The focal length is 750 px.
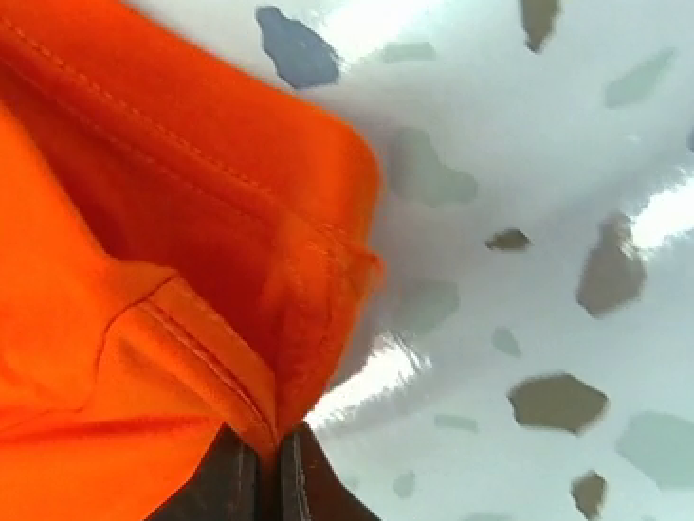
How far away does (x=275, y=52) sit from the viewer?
169 mm

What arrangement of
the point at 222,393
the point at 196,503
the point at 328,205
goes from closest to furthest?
the point at 196,503
the point at 222,393
the point at 328,205

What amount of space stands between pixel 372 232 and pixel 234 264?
0.109 feet

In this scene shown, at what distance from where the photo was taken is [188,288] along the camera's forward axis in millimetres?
168

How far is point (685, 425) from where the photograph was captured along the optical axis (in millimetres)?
173

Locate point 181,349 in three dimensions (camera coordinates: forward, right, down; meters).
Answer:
(0.156, -0.036, 0.019)

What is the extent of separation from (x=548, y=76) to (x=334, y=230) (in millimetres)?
53

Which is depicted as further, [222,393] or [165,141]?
[165,141]

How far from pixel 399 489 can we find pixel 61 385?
0.303 feet

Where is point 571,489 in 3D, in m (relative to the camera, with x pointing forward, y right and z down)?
(0.184, 0.055, 0.057)

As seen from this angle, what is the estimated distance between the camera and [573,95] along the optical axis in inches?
6.26

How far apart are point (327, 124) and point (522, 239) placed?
5.0 cm

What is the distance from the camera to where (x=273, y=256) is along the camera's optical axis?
174mm

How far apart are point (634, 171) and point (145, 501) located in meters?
0.139

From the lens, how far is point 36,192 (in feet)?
0.573

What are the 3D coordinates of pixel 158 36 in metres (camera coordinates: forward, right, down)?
(0.171, -0.043, -0.050)

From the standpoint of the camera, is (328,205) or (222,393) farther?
(328,205)

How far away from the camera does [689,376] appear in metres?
0.170

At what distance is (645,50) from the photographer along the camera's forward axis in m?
0.154

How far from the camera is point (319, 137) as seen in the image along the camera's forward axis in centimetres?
16.8

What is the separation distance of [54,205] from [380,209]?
7.7 cm

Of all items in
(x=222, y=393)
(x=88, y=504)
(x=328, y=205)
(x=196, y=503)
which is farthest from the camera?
(x=88, y=504)
